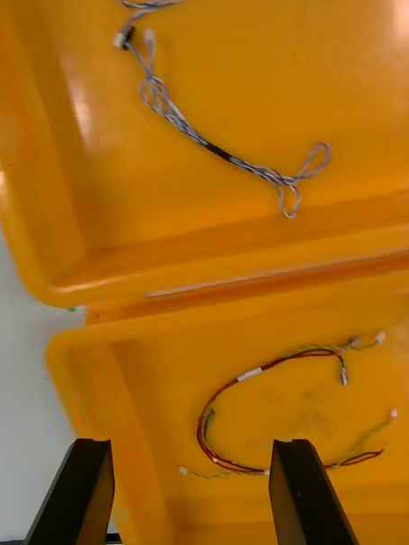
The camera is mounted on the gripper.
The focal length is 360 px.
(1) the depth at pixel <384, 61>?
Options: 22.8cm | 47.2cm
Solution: 22.8cm
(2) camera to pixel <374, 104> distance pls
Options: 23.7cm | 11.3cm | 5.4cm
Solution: 23.7cm
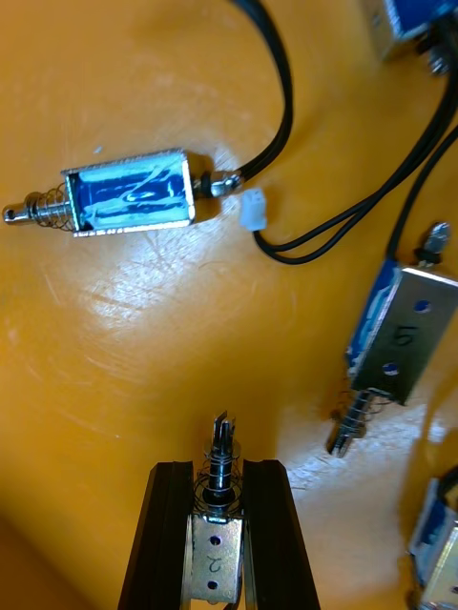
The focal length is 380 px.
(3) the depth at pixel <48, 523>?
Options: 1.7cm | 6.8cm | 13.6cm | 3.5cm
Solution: 13.6cm
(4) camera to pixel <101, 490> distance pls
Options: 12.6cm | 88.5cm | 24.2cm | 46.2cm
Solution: 12.6cm
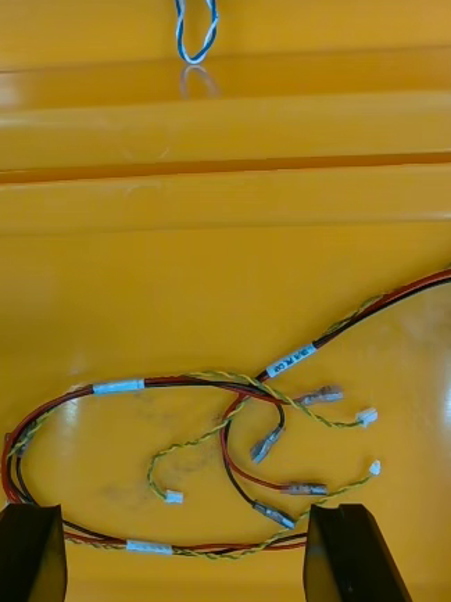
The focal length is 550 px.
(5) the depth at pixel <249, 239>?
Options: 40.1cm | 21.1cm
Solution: 21.1cm
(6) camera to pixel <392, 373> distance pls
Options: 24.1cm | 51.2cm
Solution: 24.1cm
